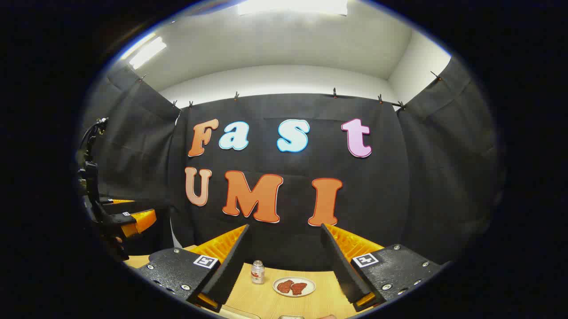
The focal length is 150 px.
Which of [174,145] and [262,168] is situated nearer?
[262,168]

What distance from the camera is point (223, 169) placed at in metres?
0.809

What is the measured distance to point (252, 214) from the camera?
0.724 metres

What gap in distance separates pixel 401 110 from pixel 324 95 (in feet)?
2.200

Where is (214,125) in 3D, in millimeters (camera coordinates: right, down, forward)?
(-519, -307, 913)

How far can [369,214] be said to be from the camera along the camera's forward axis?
0.622 m

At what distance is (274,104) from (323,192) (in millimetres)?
706

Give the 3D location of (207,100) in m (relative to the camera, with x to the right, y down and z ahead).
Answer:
(-1.221, -1.109, 1.787)

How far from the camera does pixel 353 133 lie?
0.761m

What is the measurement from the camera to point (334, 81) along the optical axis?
6.466 feet

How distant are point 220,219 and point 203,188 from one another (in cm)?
25.4

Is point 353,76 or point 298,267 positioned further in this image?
point 353,76

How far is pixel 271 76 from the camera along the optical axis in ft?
6.416

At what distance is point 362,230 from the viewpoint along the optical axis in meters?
0.603

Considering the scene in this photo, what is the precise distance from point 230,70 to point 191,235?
9.421ft

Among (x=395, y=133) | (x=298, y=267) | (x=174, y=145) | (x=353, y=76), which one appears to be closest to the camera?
(x=298, y=267)

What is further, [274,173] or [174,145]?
[174,145]

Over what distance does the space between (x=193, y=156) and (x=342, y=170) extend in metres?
0.985

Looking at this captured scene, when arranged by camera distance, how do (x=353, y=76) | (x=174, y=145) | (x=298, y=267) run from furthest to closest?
(x=353, y=76) → (x=174, y=145) → (x=298, y=267)

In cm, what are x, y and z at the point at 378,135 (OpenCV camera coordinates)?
(58.5, -19.5, 74.1)

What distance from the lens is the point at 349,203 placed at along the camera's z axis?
66.0 cm

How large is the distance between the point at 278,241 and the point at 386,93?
10.262 ft

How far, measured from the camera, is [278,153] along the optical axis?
78.8 cm
